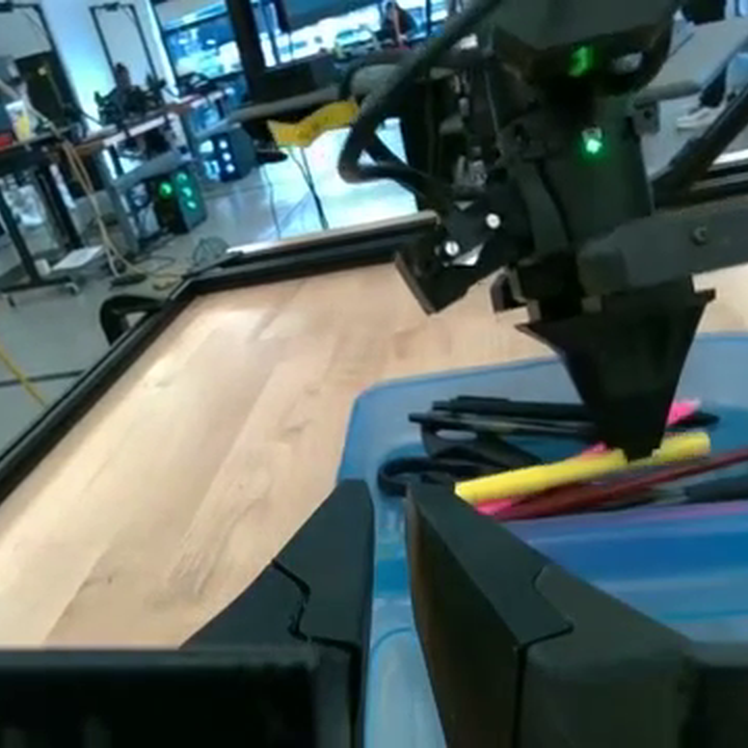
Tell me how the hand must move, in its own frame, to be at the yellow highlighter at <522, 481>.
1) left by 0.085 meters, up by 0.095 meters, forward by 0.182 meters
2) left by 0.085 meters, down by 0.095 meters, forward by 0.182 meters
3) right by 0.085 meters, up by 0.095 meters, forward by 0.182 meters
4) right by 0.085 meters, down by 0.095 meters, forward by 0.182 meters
4
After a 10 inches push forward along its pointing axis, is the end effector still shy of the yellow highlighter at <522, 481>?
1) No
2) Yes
1
